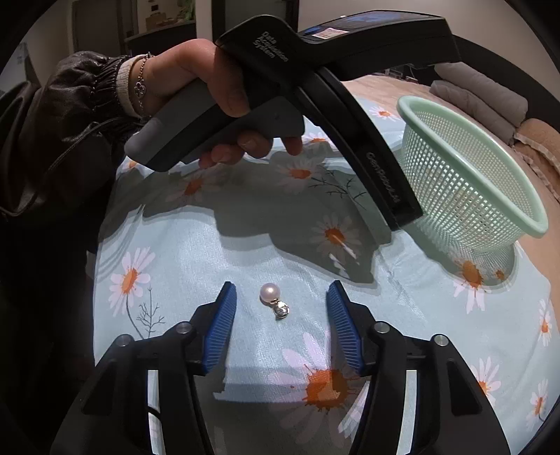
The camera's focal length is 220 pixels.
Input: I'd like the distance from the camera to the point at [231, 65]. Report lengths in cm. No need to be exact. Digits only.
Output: 7
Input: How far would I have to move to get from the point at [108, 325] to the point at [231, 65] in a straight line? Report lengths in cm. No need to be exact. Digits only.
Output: 18
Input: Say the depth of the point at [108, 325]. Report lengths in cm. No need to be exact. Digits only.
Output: 11
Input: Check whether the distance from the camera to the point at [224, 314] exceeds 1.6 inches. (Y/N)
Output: Y
